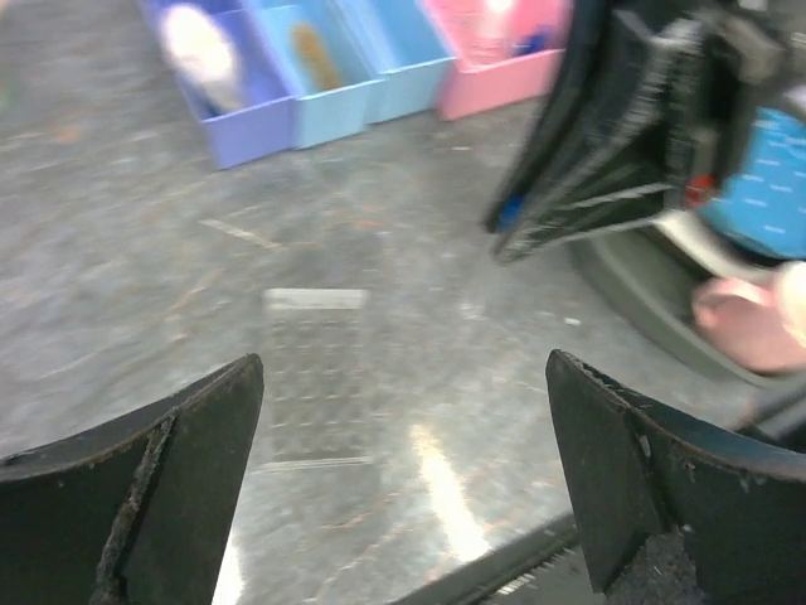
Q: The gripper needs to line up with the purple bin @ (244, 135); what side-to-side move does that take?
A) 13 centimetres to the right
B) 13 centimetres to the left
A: B
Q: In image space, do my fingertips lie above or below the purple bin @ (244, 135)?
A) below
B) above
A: A
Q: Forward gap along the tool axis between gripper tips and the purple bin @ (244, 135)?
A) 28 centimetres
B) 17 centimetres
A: A
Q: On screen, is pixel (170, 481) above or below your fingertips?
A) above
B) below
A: B
